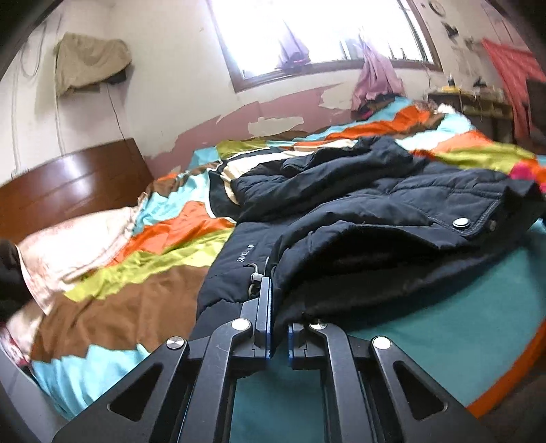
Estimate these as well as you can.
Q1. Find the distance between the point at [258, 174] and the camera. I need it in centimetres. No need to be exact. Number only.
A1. 61

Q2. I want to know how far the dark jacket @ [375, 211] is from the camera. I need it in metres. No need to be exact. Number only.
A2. 0.13

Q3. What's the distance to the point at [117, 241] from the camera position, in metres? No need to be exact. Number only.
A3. 0.56

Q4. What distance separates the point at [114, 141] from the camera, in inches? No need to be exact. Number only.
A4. 41

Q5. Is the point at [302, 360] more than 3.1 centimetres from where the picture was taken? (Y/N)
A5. Y

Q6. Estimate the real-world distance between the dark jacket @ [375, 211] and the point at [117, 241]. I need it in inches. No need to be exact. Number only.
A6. 29

